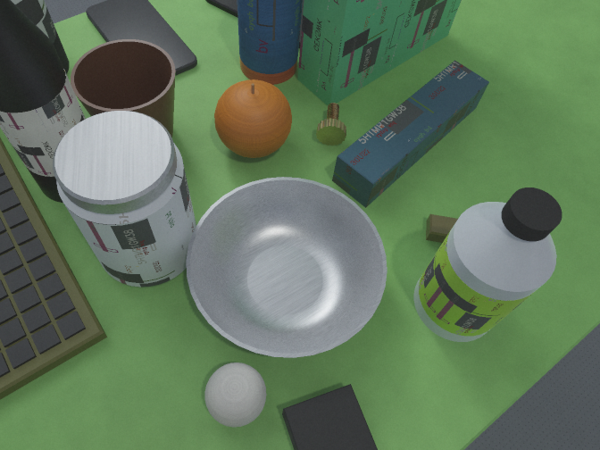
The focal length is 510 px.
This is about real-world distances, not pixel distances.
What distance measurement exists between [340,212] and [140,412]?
0.218 m

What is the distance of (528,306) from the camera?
0.427 m

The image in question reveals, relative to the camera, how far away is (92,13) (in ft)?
1.854

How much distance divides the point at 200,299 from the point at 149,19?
361 millimetres

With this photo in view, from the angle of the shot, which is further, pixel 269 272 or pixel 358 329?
pixel 269 272

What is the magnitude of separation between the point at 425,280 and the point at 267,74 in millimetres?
272

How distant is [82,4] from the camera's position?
1.819 m

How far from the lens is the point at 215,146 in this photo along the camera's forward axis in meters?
0.491

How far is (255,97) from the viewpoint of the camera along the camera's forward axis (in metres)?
0.438

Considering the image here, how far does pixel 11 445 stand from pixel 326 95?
402 mm

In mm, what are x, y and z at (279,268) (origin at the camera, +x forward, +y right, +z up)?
(424, -18, -36)

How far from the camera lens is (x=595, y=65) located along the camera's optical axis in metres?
0.586

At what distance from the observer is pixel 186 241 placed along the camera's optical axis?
39.1 cm

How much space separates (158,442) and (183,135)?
0.280 m

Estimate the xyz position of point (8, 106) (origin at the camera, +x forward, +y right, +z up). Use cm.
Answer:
(34.3, -20.0, 8.1)

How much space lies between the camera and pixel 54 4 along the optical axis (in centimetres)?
180.8

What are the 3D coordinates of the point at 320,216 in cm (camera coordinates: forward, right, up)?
(43.5, 1.8, 0.7)

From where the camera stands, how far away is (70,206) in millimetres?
323

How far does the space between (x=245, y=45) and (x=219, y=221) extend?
0.200 meters
